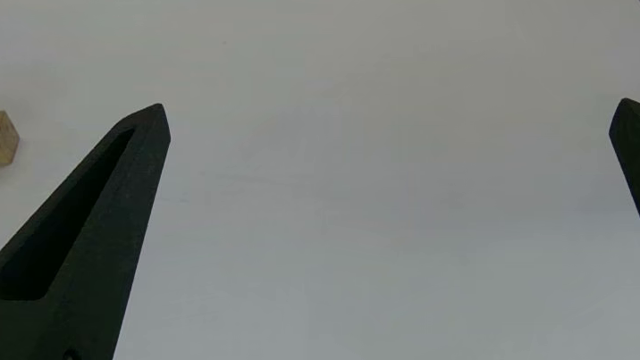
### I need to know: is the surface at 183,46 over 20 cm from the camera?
yes

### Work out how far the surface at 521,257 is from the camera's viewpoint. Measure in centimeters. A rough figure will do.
Somewhere near 35 cm.

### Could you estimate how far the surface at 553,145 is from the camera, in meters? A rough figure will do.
About 0.42 m from the camera.

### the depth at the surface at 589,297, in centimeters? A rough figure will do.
It's about 33 cm away.

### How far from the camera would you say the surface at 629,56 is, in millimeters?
About 494 mm.

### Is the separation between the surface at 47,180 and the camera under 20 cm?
no

